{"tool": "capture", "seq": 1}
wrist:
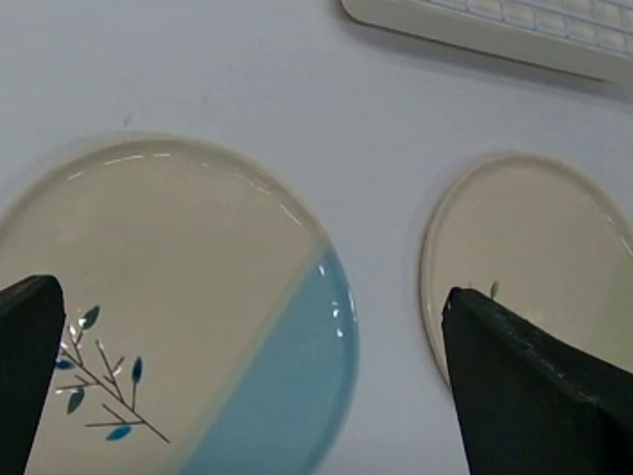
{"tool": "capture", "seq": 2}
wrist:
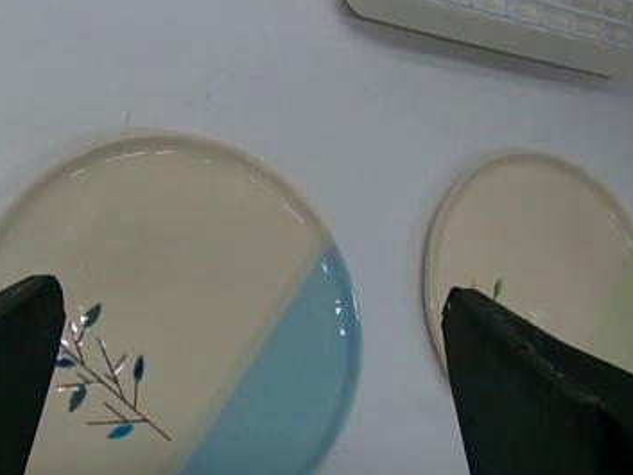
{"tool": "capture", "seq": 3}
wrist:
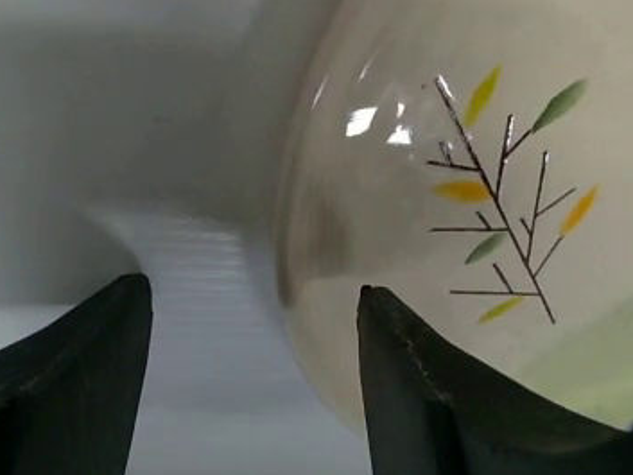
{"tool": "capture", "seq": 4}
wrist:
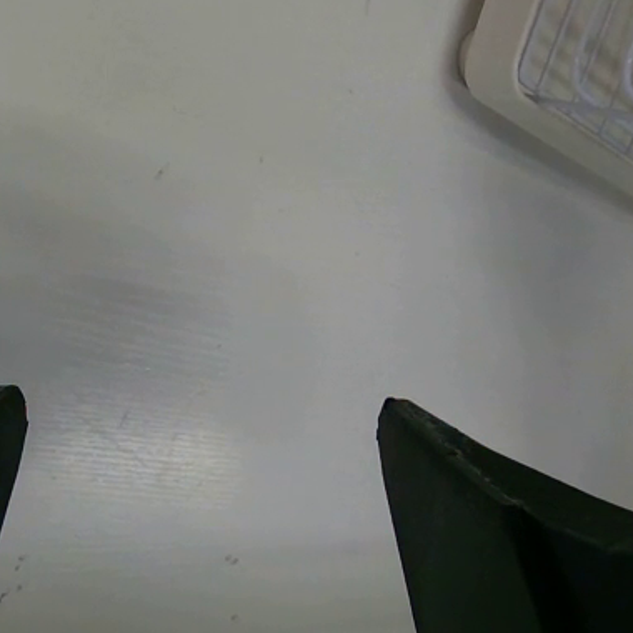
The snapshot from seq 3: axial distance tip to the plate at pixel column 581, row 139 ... 33 mm
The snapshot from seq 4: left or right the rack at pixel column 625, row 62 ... right
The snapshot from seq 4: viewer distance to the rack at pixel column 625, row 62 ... 339 mm
